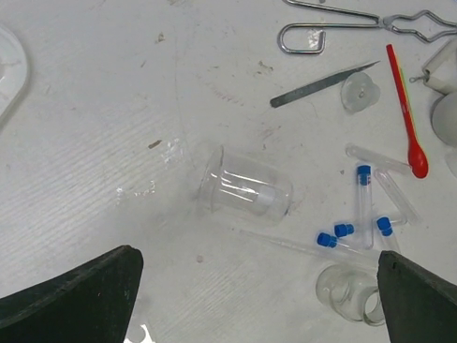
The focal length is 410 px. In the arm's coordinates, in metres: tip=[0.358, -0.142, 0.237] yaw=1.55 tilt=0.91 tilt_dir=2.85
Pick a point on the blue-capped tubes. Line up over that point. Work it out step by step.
Blue-capped tubes: at (364, 201)
Going straight down, the gripper lands at: (183, 224)
Gap right in the image ≈ 0.187 m
Gap up in the image ≈ 0.022 m
Image right, in the arm's axes = (cos(yaw), sin(yaw)) = (cos(1.55), sin(1.55)) = (0.021, 1.000)
Image up, in the arm's axes = (-sin(yaw), cos(yaw)) = (-1.000, 0.021)
Move = gap right · image right + gap up · image up = 0.187 · (0.021, 1.000) + 0.022 · (-1.000, 0.021) = (-0.018, 0.187) m
New position = tip + move = (0.358, -0.142) + (-0.018, 0.187) = (0.340, 0.045) m
Distance to move = √((-0.018)² + 0.187²) = 0.188 m
Lined up already (within 0.02 m)? 0.188 ≥ 0.02, so no
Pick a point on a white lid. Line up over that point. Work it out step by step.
White lid: at (7, 84)
Going straight down, the gripper lands at: (183, 224)
Gap right in the image ≈ -0.137 m
Gap up in the image ≈ 0.110 m
Image right, in the arm's axes = (cos(yaw), sin(yaw)) = (cos(1.55), sin(1.55)) = (0.021, 1.000)
Image up, in the arm's axes = (-sin(yaw), cos(yaw)) = (-1.000, 0.021)
Move = gap right · image right + gap up · image up = -0.137 · (0.021, 1.000) + 0.110 · (-1.000, 0.021) = (-0.113, -0.135) m
New position = tip + move = (0.358, -0.142) + (-0.113, -0.135) = (0.245, -0.277) m
Distance to move = √((-0.113)² + (-0.135)²) = 0.176 m
Lined up already (within 0.02 m)? 0.176 ≥ 0.02, so no
